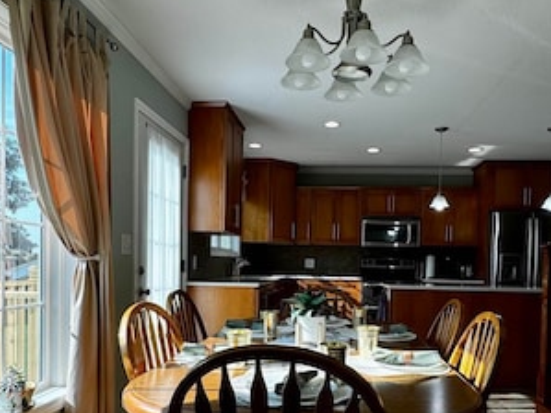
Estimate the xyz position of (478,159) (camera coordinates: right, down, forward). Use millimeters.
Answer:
(2484, -544, 6684)

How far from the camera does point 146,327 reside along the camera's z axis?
81.1 inches

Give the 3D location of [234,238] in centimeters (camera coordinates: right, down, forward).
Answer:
(-43, 37, 590)

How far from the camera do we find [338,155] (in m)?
6.78

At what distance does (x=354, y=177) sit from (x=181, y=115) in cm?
363

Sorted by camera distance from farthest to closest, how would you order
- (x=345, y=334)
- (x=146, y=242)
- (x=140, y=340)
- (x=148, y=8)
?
(x=146, y=242)
(x=148, y=8)
(x=345, y=334)
(x=140, y=340)

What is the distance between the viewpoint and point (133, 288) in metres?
3.32

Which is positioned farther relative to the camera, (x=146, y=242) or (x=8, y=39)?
(x=146, y=242)

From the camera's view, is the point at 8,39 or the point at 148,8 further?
the point at 148,8

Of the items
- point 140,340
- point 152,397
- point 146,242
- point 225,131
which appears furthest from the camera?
point 225,131

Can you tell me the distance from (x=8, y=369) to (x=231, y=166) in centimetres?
277

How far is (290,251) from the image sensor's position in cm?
760

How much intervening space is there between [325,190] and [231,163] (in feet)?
8.66

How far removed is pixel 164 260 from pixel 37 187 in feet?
6.03

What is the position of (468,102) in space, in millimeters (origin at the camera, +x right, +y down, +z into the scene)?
(1530, -796, 4370)

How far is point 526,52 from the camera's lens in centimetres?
337

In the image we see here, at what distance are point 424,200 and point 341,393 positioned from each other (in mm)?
5892

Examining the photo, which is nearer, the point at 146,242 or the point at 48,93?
the point at 48,93

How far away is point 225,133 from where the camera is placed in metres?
4.55

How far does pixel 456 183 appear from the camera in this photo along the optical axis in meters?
7.32

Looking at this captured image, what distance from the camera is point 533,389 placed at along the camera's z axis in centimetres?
453

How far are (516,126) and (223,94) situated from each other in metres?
2.71

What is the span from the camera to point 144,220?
350cm
